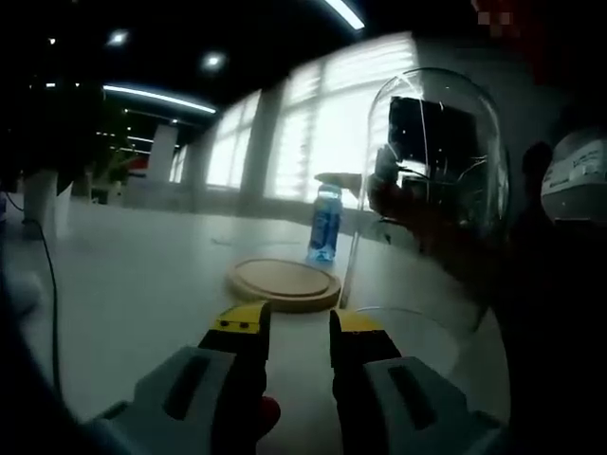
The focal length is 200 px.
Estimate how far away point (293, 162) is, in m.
2.028
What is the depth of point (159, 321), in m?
0.134
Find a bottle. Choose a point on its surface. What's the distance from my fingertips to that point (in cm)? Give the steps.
Where the fingertips would meet: pixel (304, 298), depth ≈ 12.4 cm
Bottle: pixel (327, 204), depth ≈ 47.1 cm
Forward = object depth - fingertip depth = 47.1 - 12.4 = 34.7 cm
Right of the fingertips ≈ 4.8 cm
Down from the fingertips ≈ -9.1 cm
Straight-line distance = √(forward² + right² + down²) = √(34.7² + 4.8² + (-9.1)²) = 36.2 cm
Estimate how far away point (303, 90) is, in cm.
201.8
